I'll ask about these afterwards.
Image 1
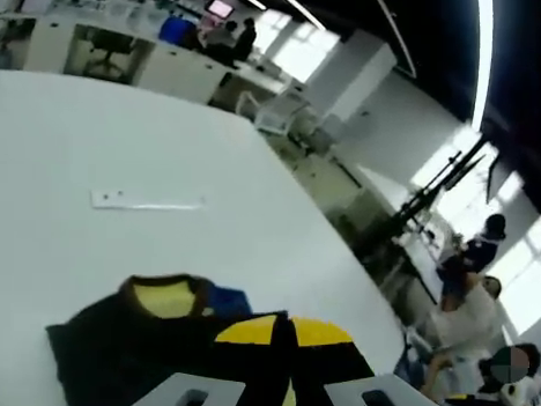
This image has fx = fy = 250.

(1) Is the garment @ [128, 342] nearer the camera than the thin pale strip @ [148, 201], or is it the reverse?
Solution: The garment is closer to the camera.
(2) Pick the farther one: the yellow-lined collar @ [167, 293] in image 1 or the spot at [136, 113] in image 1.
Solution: The spot at [136, 113] in image 1 is further.
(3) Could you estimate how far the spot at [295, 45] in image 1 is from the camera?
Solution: That's 513 centimeters.
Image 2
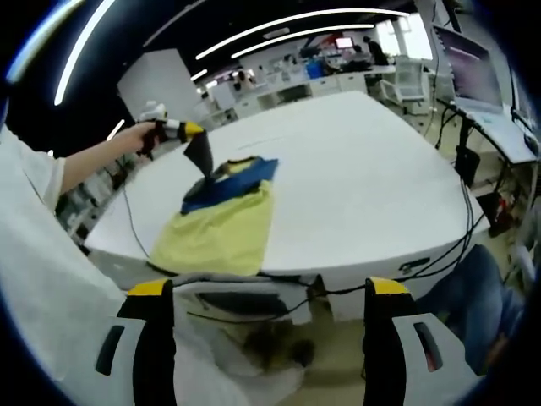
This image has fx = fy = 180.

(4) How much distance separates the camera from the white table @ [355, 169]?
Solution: The depth is 40 centimeters.
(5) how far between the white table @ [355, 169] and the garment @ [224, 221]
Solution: 35 centimeters or so.
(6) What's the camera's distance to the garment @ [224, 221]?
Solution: I'd say 44 centimeters.
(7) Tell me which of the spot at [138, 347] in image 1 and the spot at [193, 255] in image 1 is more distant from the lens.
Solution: It's the spot at [193, 255] in image 1.
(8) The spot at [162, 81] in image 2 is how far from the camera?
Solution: The spot at [162, 81] in image 2 sits about 239 centimeters away.
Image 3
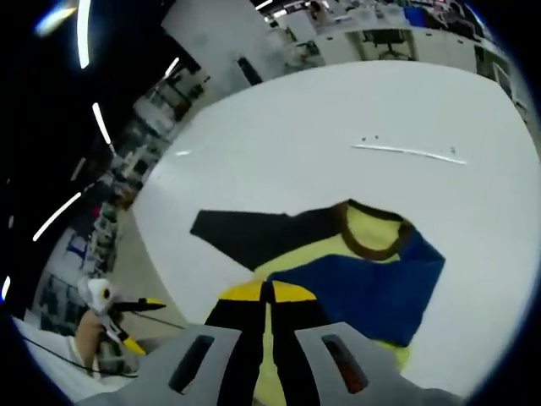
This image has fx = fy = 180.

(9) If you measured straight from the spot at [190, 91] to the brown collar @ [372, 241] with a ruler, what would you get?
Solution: Just about 538 centimeters.
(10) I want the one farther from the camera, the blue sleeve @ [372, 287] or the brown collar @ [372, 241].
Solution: The brown collar is further.
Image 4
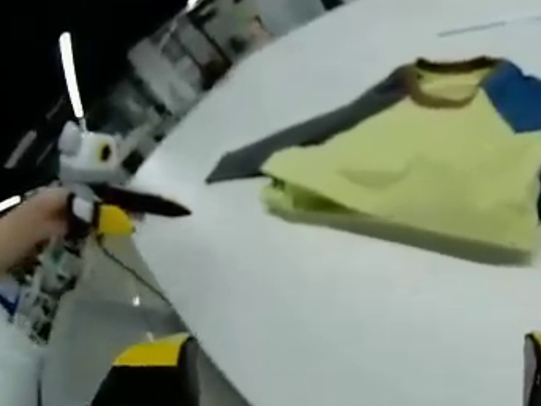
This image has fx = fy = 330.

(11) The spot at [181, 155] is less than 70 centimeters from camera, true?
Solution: No
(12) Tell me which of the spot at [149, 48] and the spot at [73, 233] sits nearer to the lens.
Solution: It's the spot at [73, 233].
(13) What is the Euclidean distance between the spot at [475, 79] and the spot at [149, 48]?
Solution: Around 539 centimeters.
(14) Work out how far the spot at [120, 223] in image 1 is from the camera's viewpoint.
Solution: Roughly 37 centimeters.
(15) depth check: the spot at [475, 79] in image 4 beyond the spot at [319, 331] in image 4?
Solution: Yes
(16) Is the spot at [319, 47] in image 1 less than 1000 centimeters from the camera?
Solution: Yes
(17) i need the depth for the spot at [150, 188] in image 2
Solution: About 98 centimeters from the camera.
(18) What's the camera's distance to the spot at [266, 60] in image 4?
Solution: Close to 136 centimeters.
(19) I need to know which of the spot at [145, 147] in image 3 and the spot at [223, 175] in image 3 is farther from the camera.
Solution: The spot at [145, 147] in image 3 is more distant.
